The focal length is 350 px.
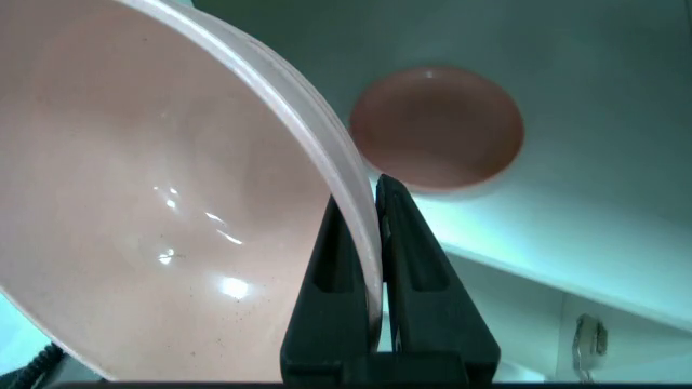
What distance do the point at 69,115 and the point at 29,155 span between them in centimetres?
2.1

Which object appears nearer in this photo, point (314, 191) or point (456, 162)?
point (314, 191)

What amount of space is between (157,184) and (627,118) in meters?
0.402

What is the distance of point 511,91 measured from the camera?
372 millimetres

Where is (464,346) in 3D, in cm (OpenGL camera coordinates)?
(2.2, -2.8, -6.5)

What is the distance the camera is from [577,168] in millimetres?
314

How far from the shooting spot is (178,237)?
0.160 metres

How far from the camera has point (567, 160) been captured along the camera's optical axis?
1.046ft

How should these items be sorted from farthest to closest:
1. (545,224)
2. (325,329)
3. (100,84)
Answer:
(545,224) > (100,84) > (325,329)

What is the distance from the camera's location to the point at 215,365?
0.478ft

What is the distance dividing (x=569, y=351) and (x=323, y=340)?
0.514 metres

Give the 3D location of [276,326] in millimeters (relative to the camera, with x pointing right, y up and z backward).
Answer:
(-28, -54, -147)

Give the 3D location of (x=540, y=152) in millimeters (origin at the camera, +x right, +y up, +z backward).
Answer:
(183, 40, -326)

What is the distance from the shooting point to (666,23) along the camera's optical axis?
0.400 meters

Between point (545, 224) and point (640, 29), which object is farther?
point (640, 29)

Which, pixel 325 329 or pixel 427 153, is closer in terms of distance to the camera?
pixel 325 329

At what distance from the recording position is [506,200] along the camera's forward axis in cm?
30.7

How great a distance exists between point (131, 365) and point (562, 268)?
29.2cm

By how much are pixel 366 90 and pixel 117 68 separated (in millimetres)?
285

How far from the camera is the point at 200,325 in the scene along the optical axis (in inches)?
6.03

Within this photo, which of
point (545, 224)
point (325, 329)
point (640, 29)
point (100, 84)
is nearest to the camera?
point (325, 329)

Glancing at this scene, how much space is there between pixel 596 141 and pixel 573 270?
13.3 cm

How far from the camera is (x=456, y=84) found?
1.216ft
